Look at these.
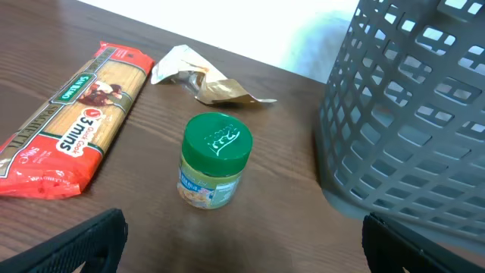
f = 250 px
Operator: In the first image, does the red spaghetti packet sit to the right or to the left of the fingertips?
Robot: Left
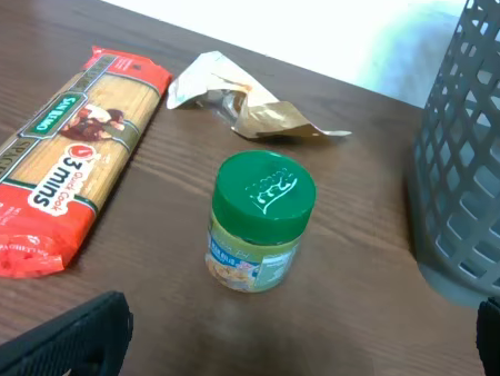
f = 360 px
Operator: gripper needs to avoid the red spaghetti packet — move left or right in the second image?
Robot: Right
